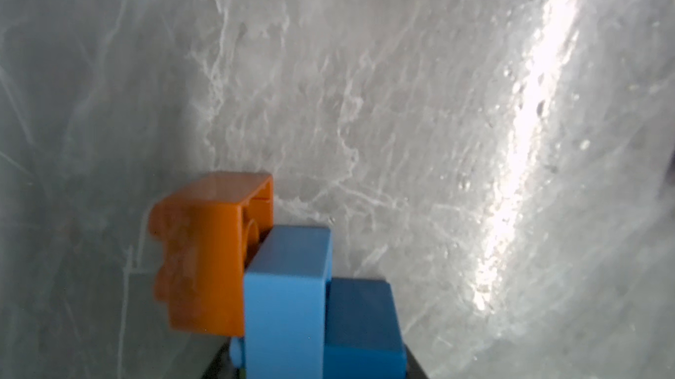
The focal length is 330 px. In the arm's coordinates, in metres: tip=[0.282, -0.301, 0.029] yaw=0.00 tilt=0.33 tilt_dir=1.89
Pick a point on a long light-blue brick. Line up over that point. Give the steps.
Long light-blue brick: at (287, 336)
Where the gripper would land: (320, 358)
Offset right in the picture ≈ -0.005 m
Offset up in the picture ≈ 0.018 m
Picture right, in the arm's axes = (cos(yaw), sin(yaw)) = (cos(0.00), sin(0.00)) = (1.000, 0.000)
Picture up, in the arm's axes = (-sin(yaw), cos(yaw)) = (0.000, 1.000)
Move = offset right × picture right + offset up × picture up = -0.005 × (1.000, 0.000) + 0.018 × (0.000, 1.000) = (-0.005, 0.018) m
Goal = tip + move = (0.282, -0.301) + (-0.005, 0.018) = (0.277, -0.283) m
Length of the move = √((-0.005)² + 0.018²) = 0.019 m
Lined up already (within 0.02 m)? 0.019 < 0.02, so yes
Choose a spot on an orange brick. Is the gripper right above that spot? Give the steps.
Orange brick: at (206, 252)
Where the gripper would land: (320, 358)
Offset right in the picture ≈ -0.026 m
Offset up in the picture ≈ 0.034 m
Picture right, in the arm's axes = (cos(yaw), sin(yaw)) = (cos(0.00), sin(0.00)) = (1.000, 0.000)
Picture up, in the arm's axes = (-sin(yaw), cos(yaw)) = (0.000, 1.000)
Move = offset right × picture right + offset up × picture up = -0.026 × (1.000, 0.000) + 0.034 × (0.000, 1.000) = (-0.026, 0.034) m
Goal = tip + move = (0.282, -0.301) + (-0.026, 0.034) = (0.256, -0.267) m
Length of the move = √((-0.026)² + 0.034²) = 0.043 m
Lined up (within 0.02 m)? 0.043 ≥ 0.02, so no
